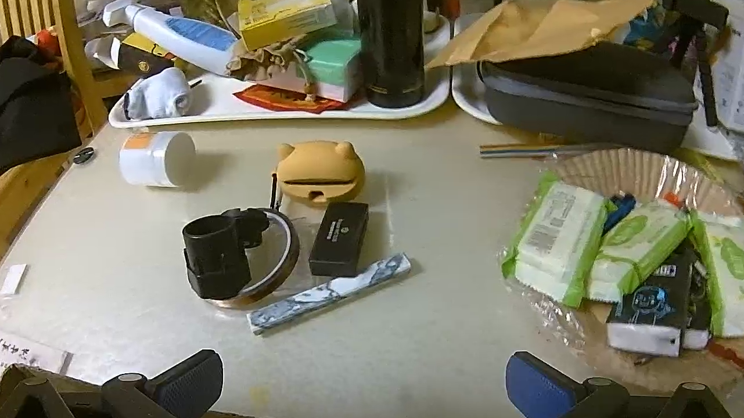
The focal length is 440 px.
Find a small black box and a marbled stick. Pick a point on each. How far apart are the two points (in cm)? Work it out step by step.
Small black box: pixel (339, 238), depth ≈ 30.7 cm
Marbled stick: pixel (327, 294), depth ≈ 29.3 cm
Gap in the image plane ≈ 3.8 cm
Depth gap = 30.7 - 29.3 = 1.4 cm
Straight-line distance = √(gap in the image plane² + depth gap²) = √(3.8² + 1.4²) = 4.0 cm
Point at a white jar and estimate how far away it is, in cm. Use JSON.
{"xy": [156, 159], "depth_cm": 35.7}
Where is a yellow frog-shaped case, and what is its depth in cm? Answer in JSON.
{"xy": [322, 175], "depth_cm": 32.4}
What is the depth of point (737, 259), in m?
0.236
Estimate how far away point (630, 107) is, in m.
0.302
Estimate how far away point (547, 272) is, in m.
0.256
